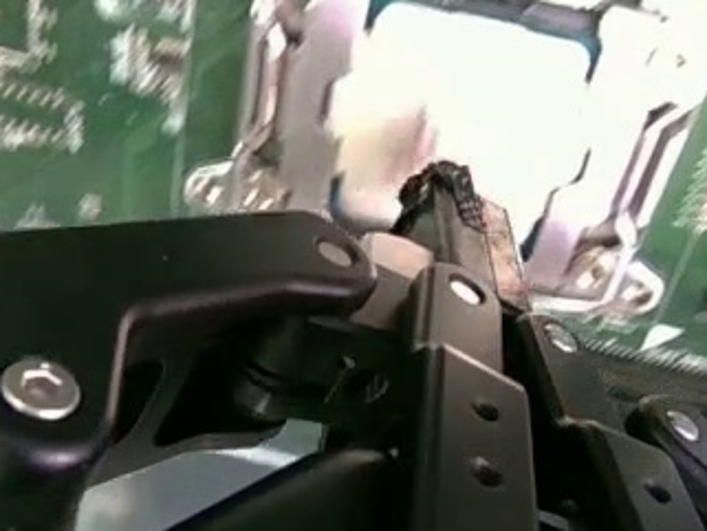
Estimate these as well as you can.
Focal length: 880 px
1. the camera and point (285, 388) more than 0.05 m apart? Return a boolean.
true
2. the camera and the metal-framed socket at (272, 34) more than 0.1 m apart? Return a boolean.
true
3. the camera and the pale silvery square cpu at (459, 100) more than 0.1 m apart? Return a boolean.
true
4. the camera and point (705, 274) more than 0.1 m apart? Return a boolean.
true
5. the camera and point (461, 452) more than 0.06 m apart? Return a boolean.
true
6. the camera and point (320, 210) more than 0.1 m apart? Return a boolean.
true
